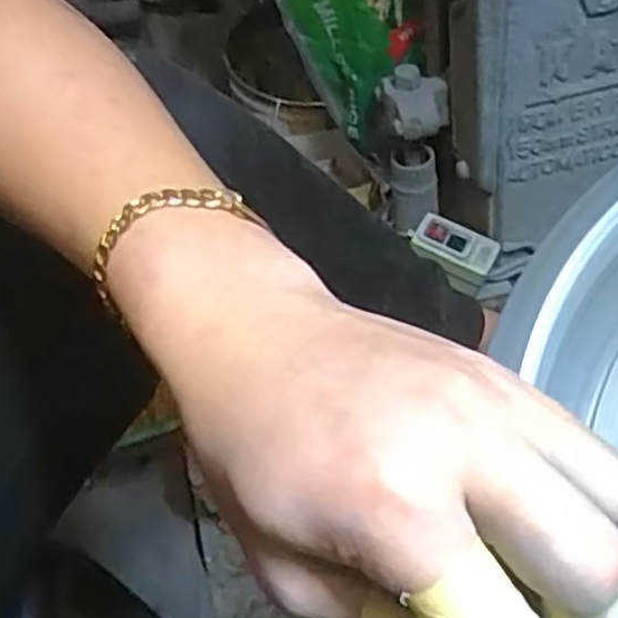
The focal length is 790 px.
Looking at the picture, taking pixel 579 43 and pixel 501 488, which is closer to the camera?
pixel 501 488

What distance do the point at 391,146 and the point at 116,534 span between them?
0.562 meters

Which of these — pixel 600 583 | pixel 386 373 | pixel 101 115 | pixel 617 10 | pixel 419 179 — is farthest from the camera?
pixel 419 179

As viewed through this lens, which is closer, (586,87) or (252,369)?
(252,369)

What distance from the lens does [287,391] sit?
19.2cm

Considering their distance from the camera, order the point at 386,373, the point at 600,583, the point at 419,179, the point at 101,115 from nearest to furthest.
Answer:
the point at 600,583
the point at 386,373
the point at 101,115
the point at 419,179

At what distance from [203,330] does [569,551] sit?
111 millimetres

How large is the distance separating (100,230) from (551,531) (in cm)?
16.1

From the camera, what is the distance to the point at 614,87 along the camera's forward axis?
669 millimetres

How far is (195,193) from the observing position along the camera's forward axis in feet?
0.819

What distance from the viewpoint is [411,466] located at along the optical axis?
169mm

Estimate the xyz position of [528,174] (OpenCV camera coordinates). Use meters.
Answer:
(0.206, -0.126, 0.717)

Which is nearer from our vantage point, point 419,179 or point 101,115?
point 101,115

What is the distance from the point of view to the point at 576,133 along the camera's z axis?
693 mm

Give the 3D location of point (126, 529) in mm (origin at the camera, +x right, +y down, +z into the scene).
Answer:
(-213, 261, 975)

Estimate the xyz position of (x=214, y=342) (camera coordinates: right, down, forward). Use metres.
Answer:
(-0.025, 0.009, 0.216)

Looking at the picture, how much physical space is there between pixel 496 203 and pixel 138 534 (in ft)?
1.905

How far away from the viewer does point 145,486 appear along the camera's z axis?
3.247 ft

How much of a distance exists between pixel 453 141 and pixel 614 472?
0.593 metres

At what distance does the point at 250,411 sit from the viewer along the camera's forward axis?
0.195 m

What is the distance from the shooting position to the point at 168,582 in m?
0.943

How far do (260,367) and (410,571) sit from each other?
0.064 metres

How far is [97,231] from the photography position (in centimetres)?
25.2
